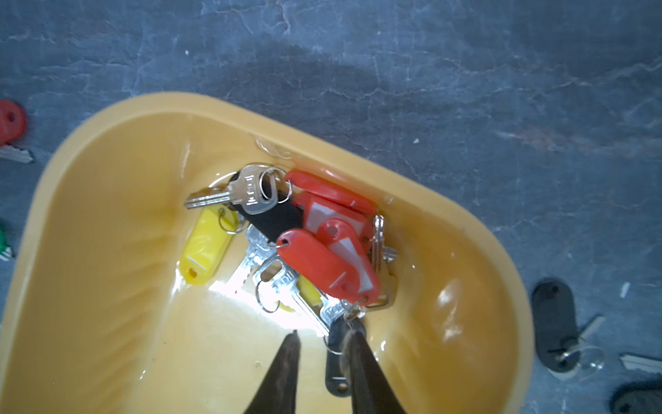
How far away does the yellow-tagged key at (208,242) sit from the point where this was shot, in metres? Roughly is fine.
0.13 metres
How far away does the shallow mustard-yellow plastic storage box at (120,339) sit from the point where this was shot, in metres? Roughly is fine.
0.12 metres
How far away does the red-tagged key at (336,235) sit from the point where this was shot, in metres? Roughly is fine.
0.12 metres
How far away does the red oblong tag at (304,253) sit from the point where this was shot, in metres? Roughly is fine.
0.12 metres
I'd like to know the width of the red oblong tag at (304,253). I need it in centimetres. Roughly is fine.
2 centimetres
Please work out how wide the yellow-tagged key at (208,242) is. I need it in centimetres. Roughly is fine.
2 centimetres
